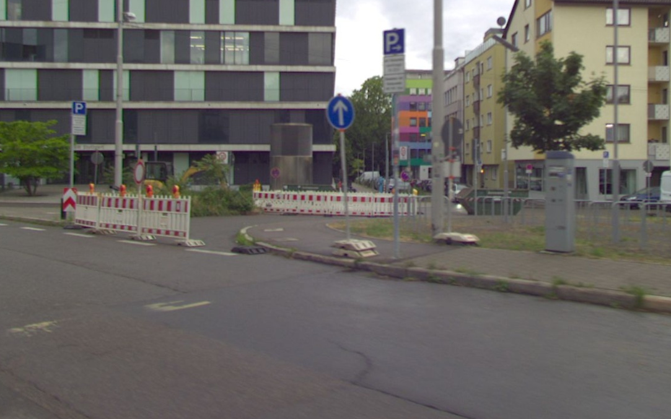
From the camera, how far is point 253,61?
56866 millimetres

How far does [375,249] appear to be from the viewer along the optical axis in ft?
45.8

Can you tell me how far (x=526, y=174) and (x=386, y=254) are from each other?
41511 mm

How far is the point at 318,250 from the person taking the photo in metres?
14.2

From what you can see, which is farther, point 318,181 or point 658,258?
point 318,181

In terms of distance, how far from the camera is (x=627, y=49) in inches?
1691

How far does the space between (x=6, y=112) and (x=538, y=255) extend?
186 feet

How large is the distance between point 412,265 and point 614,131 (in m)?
5.98

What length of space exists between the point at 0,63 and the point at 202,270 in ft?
176

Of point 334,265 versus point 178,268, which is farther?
point 178,268

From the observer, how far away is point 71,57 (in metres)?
56.5

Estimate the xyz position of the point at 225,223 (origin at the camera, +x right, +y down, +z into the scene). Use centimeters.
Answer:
(-504, 59, 2906)

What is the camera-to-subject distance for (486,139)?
6240 centimetres

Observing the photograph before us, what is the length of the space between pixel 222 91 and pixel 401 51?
48960 mm

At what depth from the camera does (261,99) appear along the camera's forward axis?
5709 centimetres

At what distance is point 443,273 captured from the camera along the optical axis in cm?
999

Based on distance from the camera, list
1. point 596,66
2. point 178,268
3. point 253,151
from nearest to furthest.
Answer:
point 178,268, point 596,66, point 253,151

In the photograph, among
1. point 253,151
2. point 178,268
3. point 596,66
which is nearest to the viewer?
point 178,268

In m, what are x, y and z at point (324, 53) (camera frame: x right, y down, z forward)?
(-0.98, -14.11, 56.81)

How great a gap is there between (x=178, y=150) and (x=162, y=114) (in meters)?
3.37

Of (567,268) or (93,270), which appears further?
(93,270)

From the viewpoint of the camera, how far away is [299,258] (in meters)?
12.7

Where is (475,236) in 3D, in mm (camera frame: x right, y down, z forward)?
(4333, 808, 18981)
